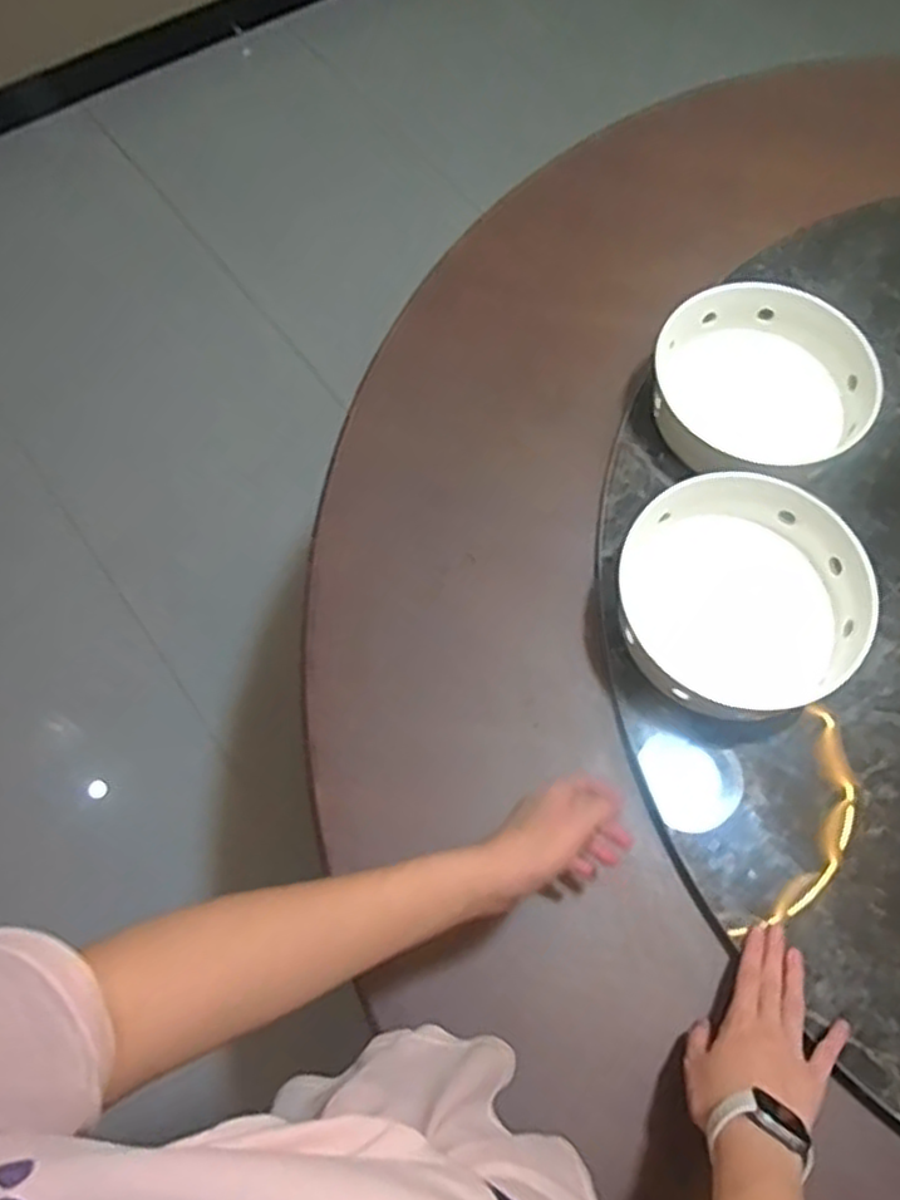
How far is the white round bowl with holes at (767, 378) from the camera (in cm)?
89.2
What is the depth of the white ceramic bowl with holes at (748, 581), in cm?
79.5
